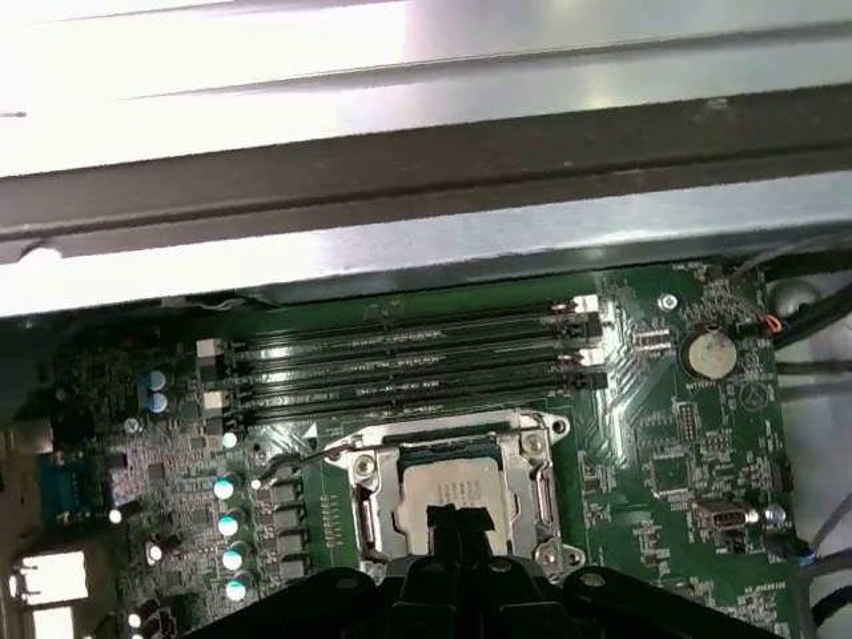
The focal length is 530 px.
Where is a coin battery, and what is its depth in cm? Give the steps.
Pixel: (708, 352)
Opposite edges: (682, 355), (736, 355)
Span in the image = 736 - 682 = 54 px
Actual span: about 2.3 cm
Depth = focal length * actual span / span in the image = 530 * 2.3 / 54 = 22.6 cm
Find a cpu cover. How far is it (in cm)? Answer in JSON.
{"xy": [366, 503], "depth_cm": 21.3}
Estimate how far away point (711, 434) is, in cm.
22.2
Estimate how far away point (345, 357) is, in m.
0.218
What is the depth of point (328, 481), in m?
0.219
